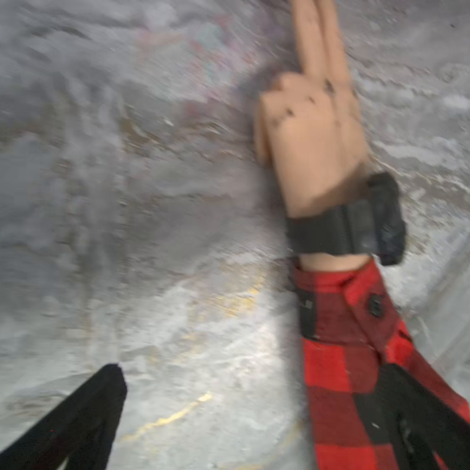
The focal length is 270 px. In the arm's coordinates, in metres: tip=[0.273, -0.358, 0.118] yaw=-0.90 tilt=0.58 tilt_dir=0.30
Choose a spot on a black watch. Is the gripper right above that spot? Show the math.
Black watch: pixel (352, 225)
Where the gripper would land: (219, 312)
Offset right in the image ≈ 0.066 m
Offset up in the image ≈ 0.054 m
Image right, in the arm's axes = (cos(yaw), sin(yaw)) = (cos(-0.90), sin(-0.90)) = (0.622, -0.783)
Image up, in the arm's axes = (-sin(yaw), cos(yaw)) = (0.783, 0.622)
Move = offset right · image right + offset up · image up = 0.066 · (0.622, -0.783) + 0.054 · (0.783, 0.622) = (0.083, -0.018) m
Target = tip + move = (0.273, -0.358) + (0.083, -0.018) = (0.356, -0.376) m
Length of the move = √(0.083² + (-0.018)²) = 0.085 m
Lined up (within 0.02 m)? 0.085 ≥ 0.02, so no
